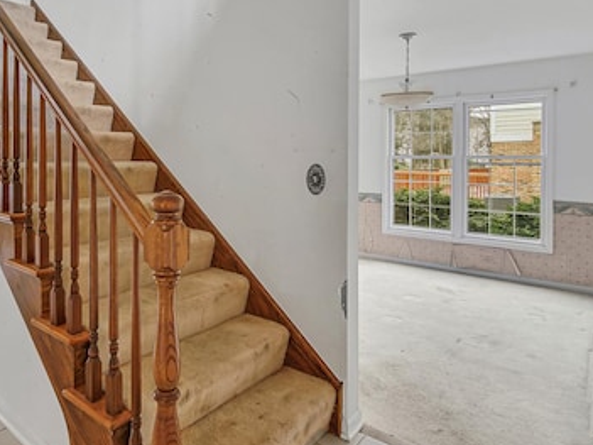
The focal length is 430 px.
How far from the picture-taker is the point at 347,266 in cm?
213

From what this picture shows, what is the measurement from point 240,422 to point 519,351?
8.35ft

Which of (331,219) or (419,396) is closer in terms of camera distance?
(331,219)

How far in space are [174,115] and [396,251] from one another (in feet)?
14.6

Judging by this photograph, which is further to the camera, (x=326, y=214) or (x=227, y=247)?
(x=227, y=247)

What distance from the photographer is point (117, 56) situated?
112 inches

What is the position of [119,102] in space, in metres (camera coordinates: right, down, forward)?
(-1.30, -0.88, 2.91)

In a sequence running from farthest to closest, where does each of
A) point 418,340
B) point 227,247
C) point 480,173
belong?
point 480,173 > point 418,340 > point 227,247

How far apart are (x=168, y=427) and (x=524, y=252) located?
17.3ft

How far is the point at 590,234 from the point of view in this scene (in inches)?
212

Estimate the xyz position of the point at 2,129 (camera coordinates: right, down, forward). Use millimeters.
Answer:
(-1327, -414, 1712)

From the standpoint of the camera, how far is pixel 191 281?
2273 mm

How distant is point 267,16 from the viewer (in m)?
2.17

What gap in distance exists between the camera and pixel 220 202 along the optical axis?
99.7 inches

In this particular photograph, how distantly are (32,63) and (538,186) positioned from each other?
5554 mm

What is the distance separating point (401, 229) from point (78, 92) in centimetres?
470

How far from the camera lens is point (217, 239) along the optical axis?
2542mm

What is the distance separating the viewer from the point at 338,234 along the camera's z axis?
2.12m

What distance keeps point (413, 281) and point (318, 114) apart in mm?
3748

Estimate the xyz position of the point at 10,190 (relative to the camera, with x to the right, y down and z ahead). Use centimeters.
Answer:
(-128, -14, 174)

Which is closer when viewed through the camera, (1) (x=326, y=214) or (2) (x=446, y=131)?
(1) (x=326, y=214)

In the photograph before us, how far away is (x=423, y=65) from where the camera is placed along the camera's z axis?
5.46m

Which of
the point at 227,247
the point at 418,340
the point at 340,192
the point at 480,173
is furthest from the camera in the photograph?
the point at 480,173
